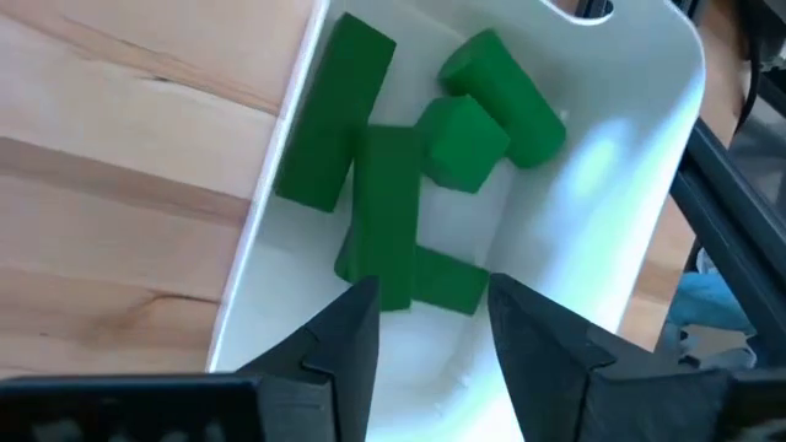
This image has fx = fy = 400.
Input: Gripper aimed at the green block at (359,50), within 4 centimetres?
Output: no
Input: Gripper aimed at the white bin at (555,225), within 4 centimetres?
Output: no
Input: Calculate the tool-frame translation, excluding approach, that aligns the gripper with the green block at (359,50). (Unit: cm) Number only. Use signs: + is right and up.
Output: [-2.6, 6.4]
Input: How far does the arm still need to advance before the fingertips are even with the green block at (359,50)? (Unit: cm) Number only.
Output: 7.3
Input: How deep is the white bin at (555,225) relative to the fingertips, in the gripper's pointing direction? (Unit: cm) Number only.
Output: 8.1
